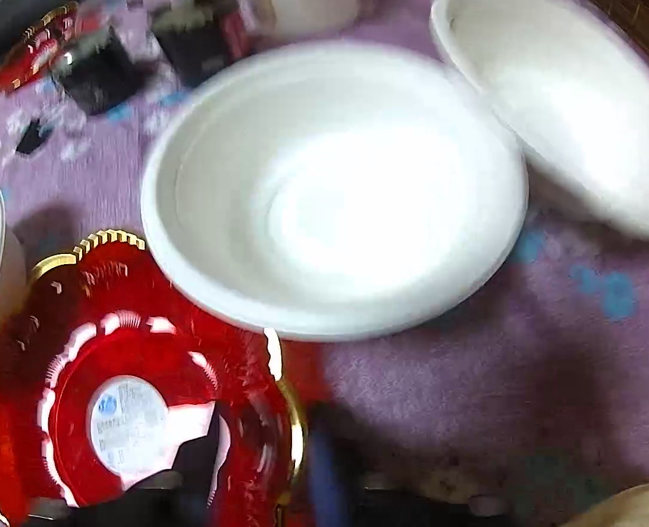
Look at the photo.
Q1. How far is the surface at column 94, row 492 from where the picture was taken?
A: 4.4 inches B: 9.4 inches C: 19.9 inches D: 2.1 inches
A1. A

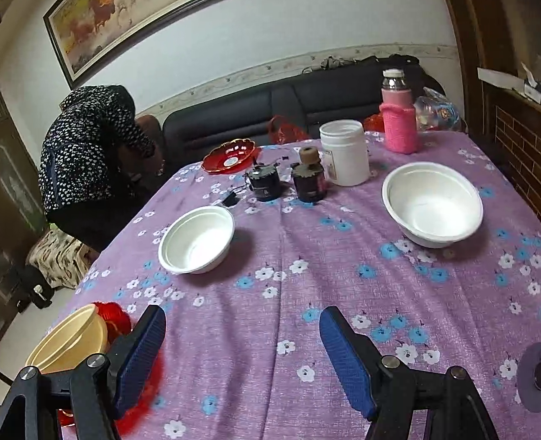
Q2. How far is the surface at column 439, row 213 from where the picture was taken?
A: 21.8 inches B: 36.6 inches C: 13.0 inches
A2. C

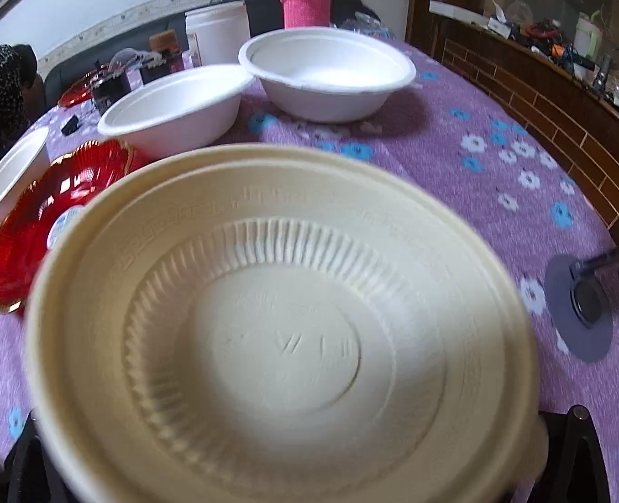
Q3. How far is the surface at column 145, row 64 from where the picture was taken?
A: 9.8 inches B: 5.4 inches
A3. A

